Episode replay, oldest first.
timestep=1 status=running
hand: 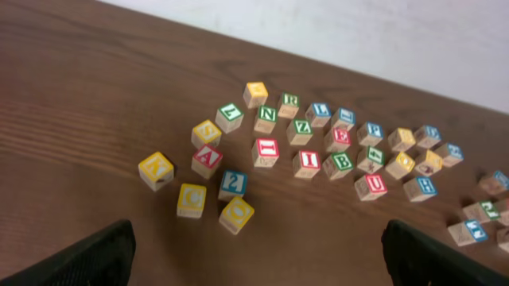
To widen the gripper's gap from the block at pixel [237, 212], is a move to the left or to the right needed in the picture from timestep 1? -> Right
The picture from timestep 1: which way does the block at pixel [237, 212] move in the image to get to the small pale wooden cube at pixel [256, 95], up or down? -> Up
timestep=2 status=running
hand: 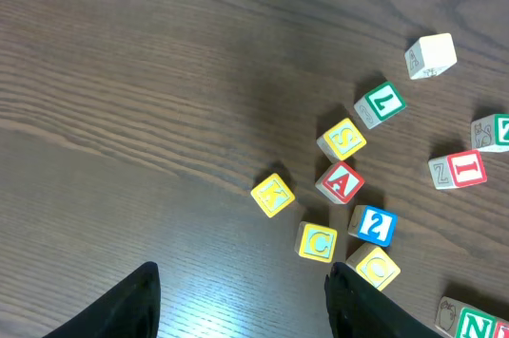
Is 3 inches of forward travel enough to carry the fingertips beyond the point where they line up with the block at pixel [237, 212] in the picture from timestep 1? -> No
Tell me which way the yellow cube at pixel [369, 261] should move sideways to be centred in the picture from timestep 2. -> Left
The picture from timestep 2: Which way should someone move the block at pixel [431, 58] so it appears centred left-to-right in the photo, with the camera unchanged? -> Left
